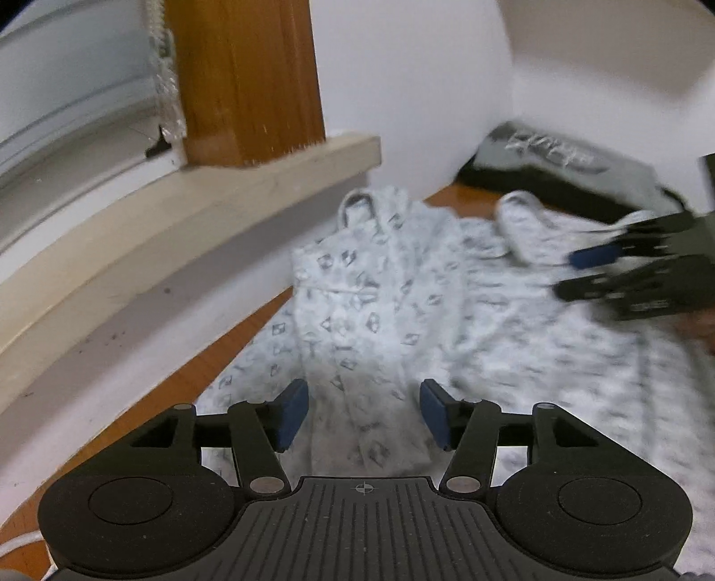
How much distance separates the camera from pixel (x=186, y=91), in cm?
~18.4 cm

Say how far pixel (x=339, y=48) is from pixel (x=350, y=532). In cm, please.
~31.4 cm

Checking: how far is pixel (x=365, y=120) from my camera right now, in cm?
~28.5 cm

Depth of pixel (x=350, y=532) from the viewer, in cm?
~4.8 cm

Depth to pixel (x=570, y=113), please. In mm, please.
~511 mm

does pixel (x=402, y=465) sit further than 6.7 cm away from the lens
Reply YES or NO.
YES

